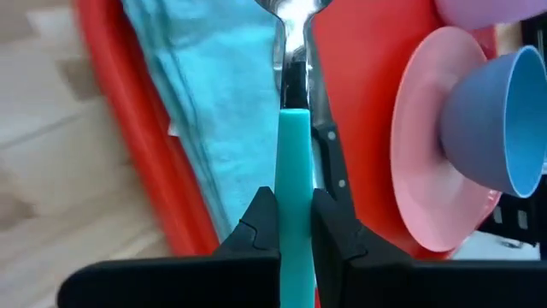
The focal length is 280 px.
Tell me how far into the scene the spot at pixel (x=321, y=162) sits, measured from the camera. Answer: 232 mm
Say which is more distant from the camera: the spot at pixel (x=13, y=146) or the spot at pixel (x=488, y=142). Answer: the spot at pixel (x=488, y=142)
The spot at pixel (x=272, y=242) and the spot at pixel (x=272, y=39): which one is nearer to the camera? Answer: the spot at pixel (x=272, y=242)
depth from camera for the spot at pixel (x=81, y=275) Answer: 34 mm
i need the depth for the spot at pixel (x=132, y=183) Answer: 161 mm
